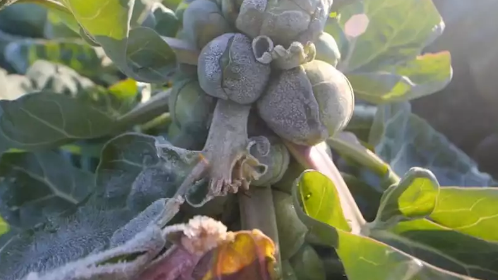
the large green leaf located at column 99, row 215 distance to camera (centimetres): 32.3
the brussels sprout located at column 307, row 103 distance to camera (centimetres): 32.0
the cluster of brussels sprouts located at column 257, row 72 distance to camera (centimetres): 32.0
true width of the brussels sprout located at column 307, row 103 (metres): 0.036
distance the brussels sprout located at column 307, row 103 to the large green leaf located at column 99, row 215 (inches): 3.4
